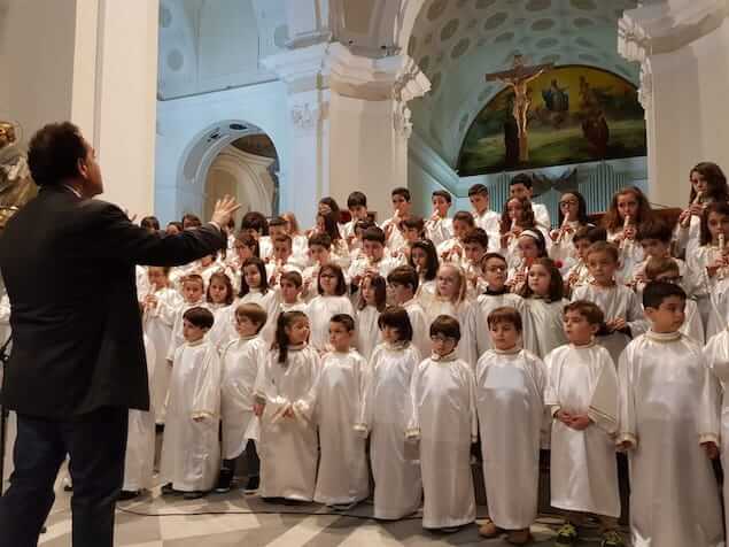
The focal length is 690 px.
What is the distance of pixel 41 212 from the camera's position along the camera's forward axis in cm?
234

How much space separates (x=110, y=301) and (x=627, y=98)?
18417mm

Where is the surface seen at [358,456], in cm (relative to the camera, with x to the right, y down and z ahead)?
(-4, 124, 470)

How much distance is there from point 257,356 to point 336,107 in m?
7.43

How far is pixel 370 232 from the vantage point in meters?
5.88

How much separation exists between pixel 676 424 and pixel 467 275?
2.23m

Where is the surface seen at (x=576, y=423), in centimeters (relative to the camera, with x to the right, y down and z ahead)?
(116, 82, 378)

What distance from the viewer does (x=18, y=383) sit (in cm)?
229

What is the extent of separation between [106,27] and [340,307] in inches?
122

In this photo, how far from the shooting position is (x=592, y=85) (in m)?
18.8

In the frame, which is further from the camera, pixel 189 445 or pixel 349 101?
pixel 349 101

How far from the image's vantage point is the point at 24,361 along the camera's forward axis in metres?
2.31

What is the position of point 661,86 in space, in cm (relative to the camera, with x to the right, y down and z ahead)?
(429, -269, 1001)

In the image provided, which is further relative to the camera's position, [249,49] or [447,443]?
[249,49]

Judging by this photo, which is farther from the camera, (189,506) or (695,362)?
(189,506)

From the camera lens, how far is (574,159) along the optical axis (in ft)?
62.7

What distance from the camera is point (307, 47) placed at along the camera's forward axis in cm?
1153

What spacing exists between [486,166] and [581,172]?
8.67ft

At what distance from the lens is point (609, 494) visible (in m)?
3.74

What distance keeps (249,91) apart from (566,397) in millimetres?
11237

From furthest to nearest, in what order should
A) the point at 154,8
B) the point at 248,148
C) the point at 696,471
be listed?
the point at 248,148, the point at 154,8, the point at 696,471

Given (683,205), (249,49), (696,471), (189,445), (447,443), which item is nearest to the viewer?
(696,471)

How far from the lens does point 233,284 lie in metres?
6.55
